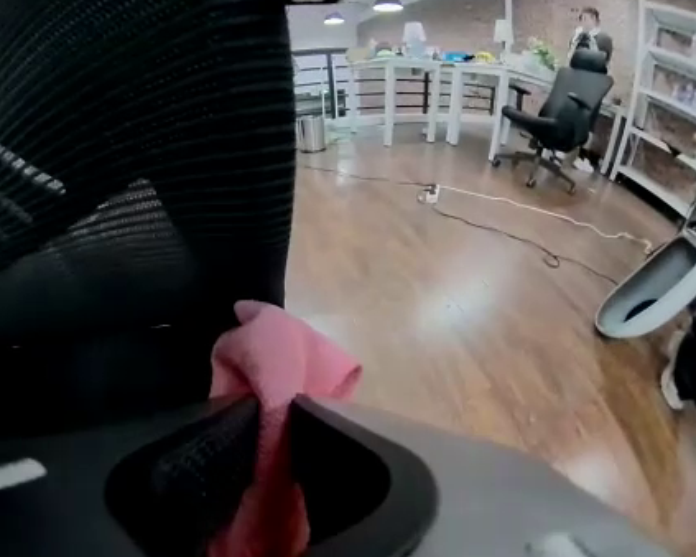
**Any idea how far the pink cloth at (283, 371) is from the surface at (73, 244)? No need to be exact.**
5 inches

**Guess how far the pink cloth at (283, 371) is from the lens. No need to be exact.**
4 inches

**Find the depth of the surface at (315, 279). No need to be exact.**
35 inches

**Guess how far the surface at (384, 180) is from the lens. No need to be exact.**
61 inches

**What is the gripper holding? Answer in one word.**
Cloth

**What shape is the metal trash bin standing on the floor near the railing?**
Cylindrical

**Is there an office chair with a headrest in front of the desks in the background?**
Yes, there is

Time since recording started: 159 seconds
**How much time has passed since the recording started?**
159 seconds have passed since the recording started.

